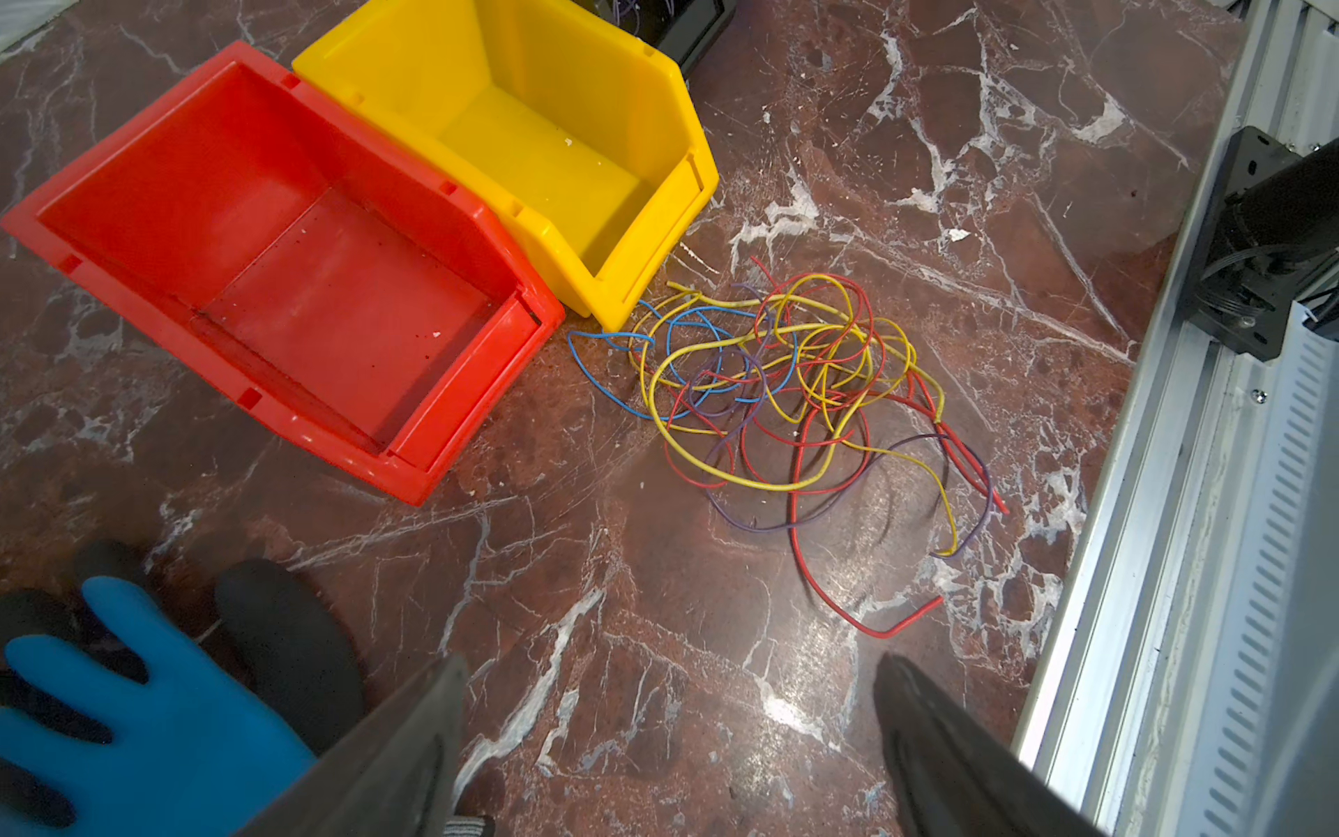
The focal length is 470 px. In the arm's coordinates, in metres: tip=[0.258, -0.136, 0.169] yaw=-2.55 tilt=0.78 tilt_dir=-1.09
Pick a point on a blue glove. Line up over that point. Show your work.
Blue glove: at (202, 757)
Where the gripper would land: (636, 616)
Error right in the picture ~ -0.174 m
Error up in the picture ~ -0.045 m
Picture right, in the arm's axes = (cos(yaw), sin(yaw)) = (cos(-2.55), sin(-2.55)) = (-0.830, -0.558)
Picture up, in the arm's axes = (-sin(yaw), cos(yaw)) = (0.558, -0.830)
Move = error right * picture right + error up * picture up = -0.174 * (-0.830, -0.558) + (-0.045) * (0.558, -0.830) = (0.119, 0.134) m
Goal = tip + move = (0.258, -0.136) + (0.119, 0.134) = (0.377, -0.002) m
Length of the move = sqrt(0.119**2 + 0.134**2) = 0.179 m
Lined up before the move (within 0.02 m)? 0.179 >= 0.02, so no
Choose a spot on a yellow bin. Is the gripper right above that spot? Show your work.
Yellow bin: at (523, 94)
Where the gripper would land: (636, 616)
Error right in the picture ~ -0.080 m
Error up in the picture ~ 0.306 m
Picture right, in the arm's axes = (cos(yaw), sin(yaw)) = (cos(-2.55), sin(-2.55)) = (-0.830, -0.558)
Picture up, in the arm's axes = (-sin(yaw), cos(yaw)) = (0.558, -0.830)
Move = error right * picture right + error up * picture up = -0.080 * (-0.830, -0.558) + 0.306 * (0.558, -0.830) = (0.237, -0.209) m
Goal = tip + move = (0.258, -0.136) + (0.237, -0.209) = (0.495, -0.345) m
Length of the move = sqrt(0.237**2 + (-0.209)**2) = 0.316 m
Lined up (within 0.02 m)? 0.316 >= 0.02, so no
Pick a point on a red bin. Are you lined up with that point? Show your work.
Red bin: at (290, 251)
Where the gripper would land: (636, 616)
Error right in the picture ~ -0.204 m
Error up in the picture ~ 0.189 m
Picture right, in the arm's axes = (cos(yaw), sin(yaw)) = (cos(-2.55), sin(-2.55)) = (-0.830, -0.558)
Picture up, in the arm's axes = (-sin(yaw), cos(yaw)) = (0.558, -0.830)
Move = error right * picture right + error up * picture up = -0.204 * (-0.830, -0.558) + 0.189 * (0.558, -0.830) = (0.275, -0.043) m
Goal = tip + move = (0.258, -0.136) + (0.275, -0.043) = (0.533, -0.179) m
Length of the move = sqrt(0.275**2 + (-0.043)**2) = 0.278 m
Lined up (within 0.02 m)? 0.278 >= 0.02, so no
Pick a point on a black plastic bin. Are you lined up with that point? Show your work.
Black plastic bin: at (681, 27)
Where the gripper would land: (636, 616)
Error right in the picture ~ 0.022 m
Error up in the picture ~ 0.332 m
Picture right, in the arm's axes = (cos(yaw), sin(yaw)) = (cos(-2.55), sin(-2.55)) = (-0.830, -0.558)
Picture up, in the arm's axes = (-sin(yaw), cos(yaw)) = (0.558, -0.830)
Move = error right * picture right + error up * picture up = 0.022 * (-0.830, -0.558) + 0.332 * (0.558, -0.830) = (0.167, -0.288) m
Goal = tip + move = (0.258, -0.136) + (0.167, -0.288) = (0.425, -0.424) m
Length of the move = sqrt(0.167**2 + (-0.288)**2) = 0.333 m
Lined up (within 0.02 m)? 0.333 >= 0.02, so no
